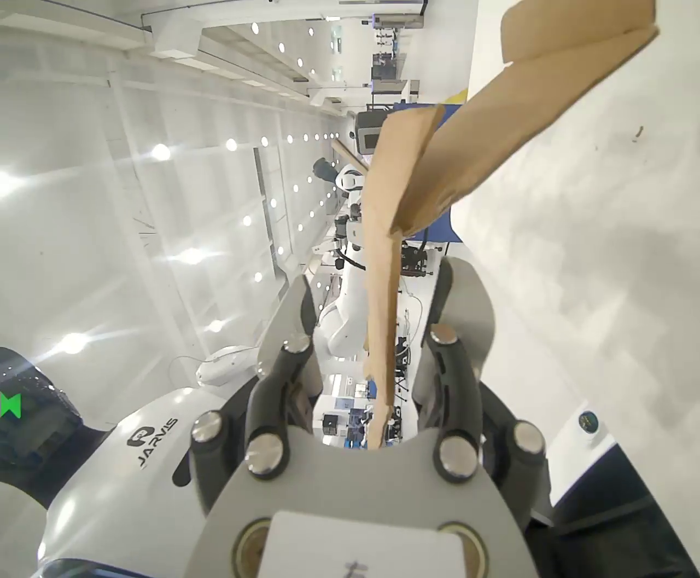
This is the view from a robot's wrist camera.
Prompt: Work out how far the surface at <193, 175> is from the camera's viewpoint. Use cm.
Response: Close to 447.2 cm.

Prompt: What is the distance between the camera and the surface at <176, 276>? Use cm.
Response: 422.5 cm or so.

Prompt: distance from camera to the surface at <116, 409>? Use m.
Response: The camera is 3.343 m from the surface at <116, 409>.

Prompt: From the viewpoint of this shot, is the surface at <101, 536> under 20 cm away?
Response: No.

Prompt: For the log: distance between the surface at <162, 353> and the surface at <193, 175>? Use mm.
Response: About 3059 mm, straight-line.

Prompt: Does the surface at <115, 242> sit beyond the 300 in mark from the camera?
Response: No.

